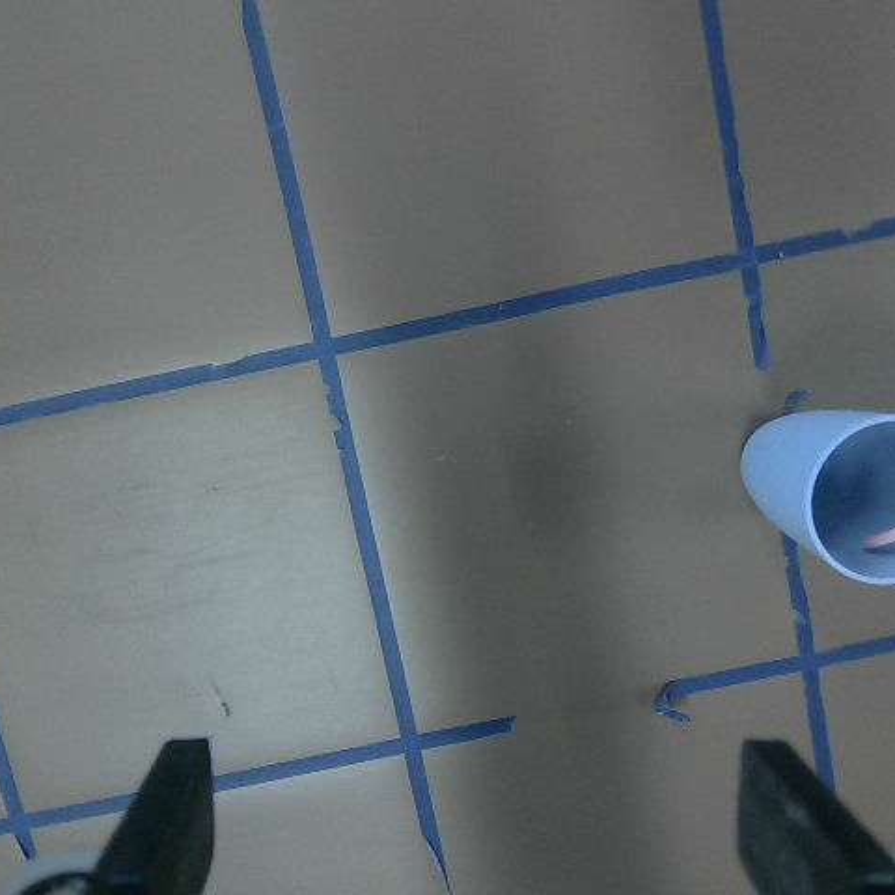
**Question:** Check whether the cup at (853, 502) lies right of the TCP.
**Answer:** yes

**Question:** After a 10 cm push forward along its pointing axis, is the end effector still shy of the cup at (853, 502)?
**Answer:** yes

